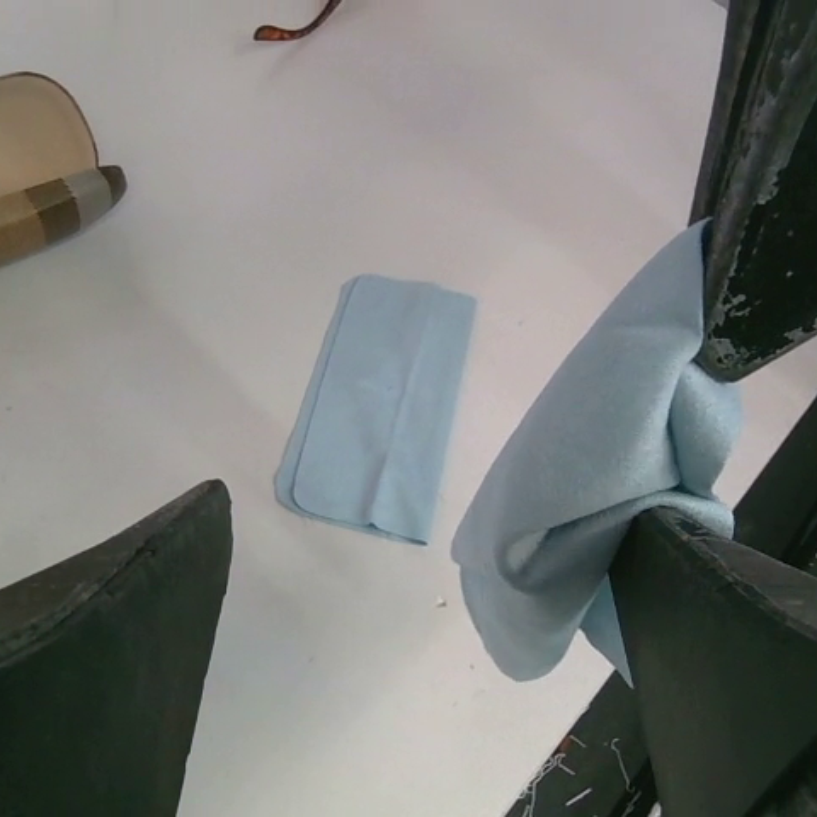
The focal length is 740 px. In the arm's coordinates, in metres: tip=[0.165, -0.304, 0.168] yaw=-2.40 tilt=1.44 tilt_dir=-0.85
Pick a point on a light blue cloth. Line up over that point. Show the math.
Light blue cloth: at (618, 446)
Going straight down, the gripper lands at: (345, 672)
Error right in the image ≈ 0.026 m
Error up in the image ≈ -0.007 m, ignoring height (the point only appears above the landing spot because of the viewpoint)
Image right, in the arm's axes = (cos(yaw), sin(yaw)) = (cos(-2.40), sin(-2.40)) = (-0.737, -0.675)
Image up, in the arm's axes = (-sin(yaw), cos(yaw)) = (0.675, -0.737)
Move = error right × image right + error up × image up = 0.026 × (-0.737, -0.675) + (-0.007) × (0.675, -0.737) = (-0.024, -0.012) m
New position = tip + move = (0.165, -0.304) + (-0.024, -0.012) = (0.141, -0.316) m
Distance to move = √((-0.024)² + (-0.012)²) = 0.027 m
Lined up before moving (within 0.02 m)? 0.027 ≥ 0.02, so no
